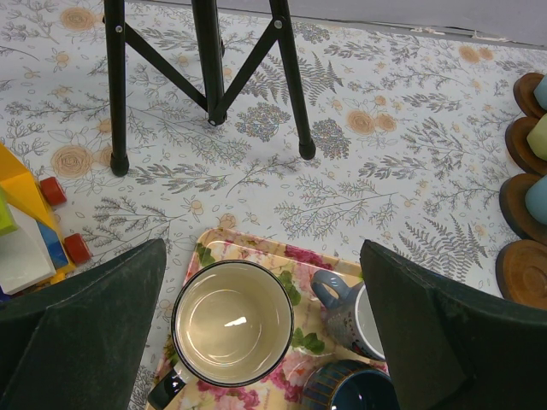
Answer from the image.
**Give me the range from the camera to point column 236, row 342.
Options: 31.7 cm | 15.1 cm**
31.7 cm

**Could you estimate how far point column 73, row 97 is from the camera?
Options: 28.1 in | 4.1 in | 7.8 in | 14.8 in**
14.8 in

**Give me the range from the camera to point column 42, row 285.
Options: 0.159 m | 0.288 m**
0.288 m

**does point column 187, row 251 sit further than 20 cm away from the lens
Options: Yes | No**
Yes

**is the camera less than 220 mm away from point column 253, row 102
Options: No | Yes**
No

